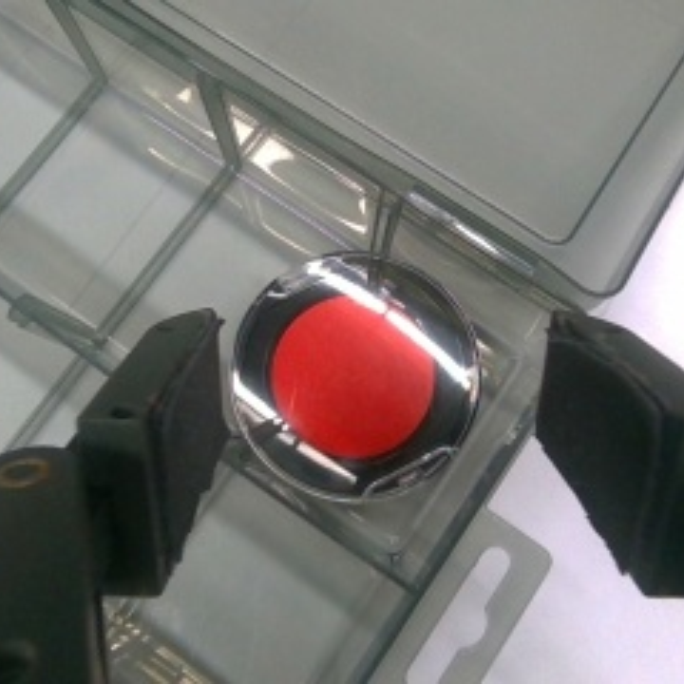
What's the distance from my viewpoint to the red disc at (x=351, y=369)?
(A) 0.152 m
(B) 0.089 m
(A)
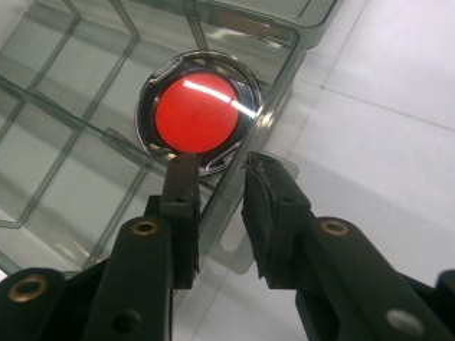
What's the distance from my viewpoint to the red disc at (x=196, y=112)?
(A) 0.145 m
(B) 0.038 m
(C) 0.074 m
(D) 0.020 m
(A)
